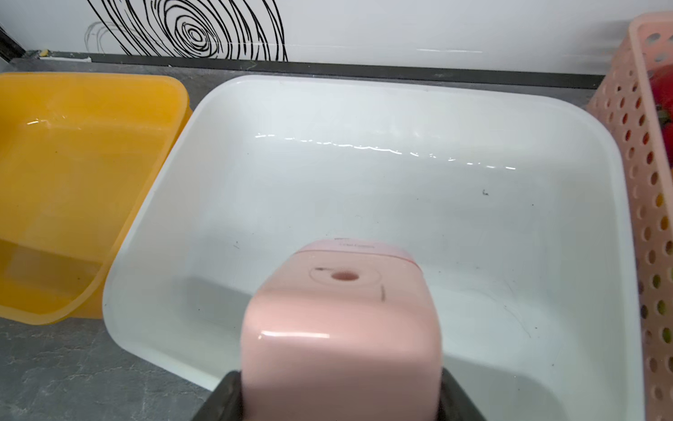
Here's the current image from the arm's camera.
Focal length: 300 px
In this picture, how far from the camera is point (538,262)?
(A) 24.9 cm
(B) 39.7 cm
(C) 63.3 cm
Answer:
A
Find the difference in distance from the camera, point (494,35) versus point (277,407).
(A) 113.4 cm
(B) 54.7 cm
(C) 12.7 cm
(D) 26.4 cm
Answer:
D
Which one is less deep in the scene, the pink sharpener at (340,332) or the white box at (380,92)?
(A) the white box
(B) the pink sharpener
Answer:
B
